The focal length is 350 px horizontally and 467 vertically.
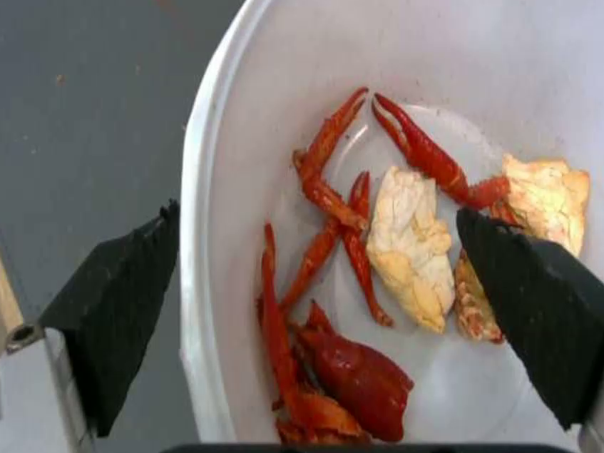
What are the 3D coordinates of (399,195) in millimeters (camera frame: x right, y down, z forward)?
(53, -13, 188)

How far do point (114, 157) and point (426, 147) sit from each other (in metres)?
0.175

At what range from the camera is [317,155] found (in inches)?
7.43

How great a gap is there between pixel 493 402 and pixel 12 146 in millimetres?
277

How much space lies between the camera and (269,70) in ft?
0.467

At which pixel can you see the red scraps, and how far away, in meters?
(354, 374), 0.148 meters

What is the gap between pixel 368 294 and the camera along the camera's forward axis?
0.182 metres

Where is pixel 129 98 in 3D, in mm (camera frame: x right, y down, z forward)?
(-102, -57, 201)

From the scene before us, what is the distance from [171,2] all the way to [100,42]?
1.91 inches

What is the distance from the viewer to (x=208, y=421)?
0.081 meters

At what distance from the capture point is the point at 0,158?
180 millimetres

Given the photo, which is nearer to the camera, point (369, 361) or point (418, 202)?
point (369, 361)

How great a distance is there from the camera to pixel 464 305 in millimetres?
179

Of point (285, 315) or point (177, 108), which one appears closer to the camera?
point (285, 315)

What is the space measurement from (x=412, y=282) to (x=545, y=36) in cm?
11.6

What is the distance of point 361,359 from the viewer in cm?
15.1

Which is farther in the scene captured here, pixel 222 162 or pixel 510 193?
pixel 510 193

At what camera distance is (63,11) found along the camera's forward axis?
0.210 m
